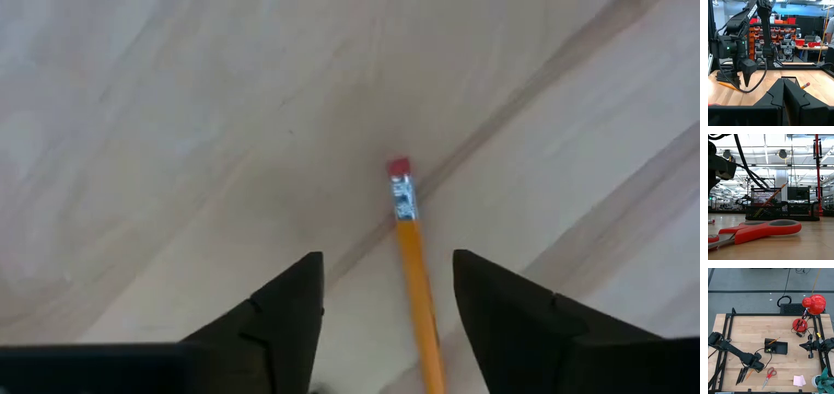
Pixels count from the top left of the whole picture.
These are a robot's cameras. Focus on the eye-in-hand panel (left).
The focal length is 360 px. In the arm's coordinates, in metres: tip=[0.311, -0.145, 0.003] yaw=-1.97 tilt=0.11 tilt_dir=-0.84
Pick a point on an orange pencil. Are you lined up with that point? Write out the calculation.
Orange pencil: at (412, 257)
Where the gripper would land: (381, 248)
Error right in the image ≈ 0.011 m
Error up in the image ≈ -0.003 m
Image right, in the arm's axes = (cos(yaw), sin(yaw)) = (cos(-1.97), sin(-1.97)) = (-0.389, -0.921)
Image up, in the arm's axes = (-sin(yaw), cos(yaw)) = (0.921, -0.389)
Move = error right × image right + error up × image up = 0.011 × (-0.389, -0.921) + (-0.003) × (0.921, -0.389) = (-0.007, -0.009) m
Target = tip + move = (0.311, -0.145) + (-0.007, -0.009) = (0.304, -0.154) m
Distance to move = √((-0.007)² + (-0.009)²) = 0.011 m
Lined up (within 0.02 m)? 0.011 < 0.02, so yes
